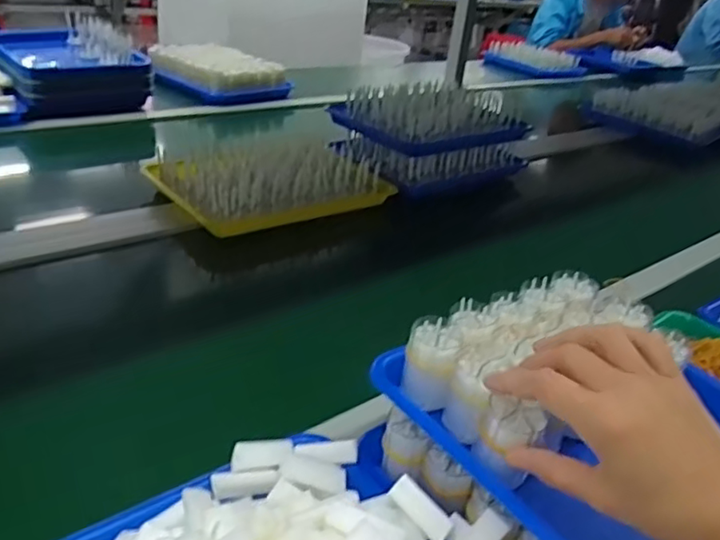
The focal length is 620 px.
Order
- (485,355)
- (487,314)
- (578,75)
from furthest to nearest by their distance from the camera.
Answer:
1. (578,75)
2. (487,314)
3. (485,355)

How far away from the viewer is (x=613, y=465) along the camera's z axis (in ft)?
1.054

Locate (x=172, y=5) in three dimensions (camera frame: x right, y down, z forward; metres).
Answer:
(-0.714, -1.005, 2.372)

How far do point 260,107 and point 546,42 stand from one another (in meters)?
1.425

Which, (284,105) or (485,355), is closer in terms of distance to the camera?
(485,355)

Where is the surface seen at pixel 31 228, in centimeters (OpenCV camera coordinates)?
(-77.4, -9.7, 146.9)

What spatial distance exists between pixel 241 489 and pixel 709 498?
29.3cm

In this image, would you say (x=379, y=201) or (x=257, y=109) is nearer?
(x=379, y=201)

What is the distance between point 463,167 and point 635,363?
0.748 m

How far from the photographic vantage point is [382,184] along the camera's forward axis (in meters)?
0.976

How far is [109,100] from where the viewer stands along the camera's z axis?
1.193m

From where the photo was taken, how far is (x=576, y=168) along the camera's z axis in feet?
6.264

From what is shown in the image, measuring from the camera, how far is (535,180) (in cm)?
207.8

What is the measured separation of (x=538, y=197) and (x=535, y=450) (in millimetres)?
1870

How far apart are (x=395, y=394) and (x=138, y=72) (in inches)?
39.43

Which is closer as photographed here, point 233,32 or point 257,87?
point 257,87

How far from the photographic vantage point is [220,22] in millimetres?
2370

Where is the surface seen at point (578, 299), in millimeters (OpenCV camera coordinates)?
(181, 25, 515)

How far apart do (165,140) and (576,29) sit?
178.7 centimetres

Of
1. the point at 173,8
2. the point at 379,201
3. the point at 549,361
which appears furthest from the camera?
the point at 173,8

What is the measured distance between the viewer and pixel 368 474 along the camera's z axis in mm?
461

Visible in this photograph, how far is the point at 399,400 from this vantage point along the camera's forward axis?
441mm

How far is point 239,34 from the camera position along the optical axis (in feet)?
7.903
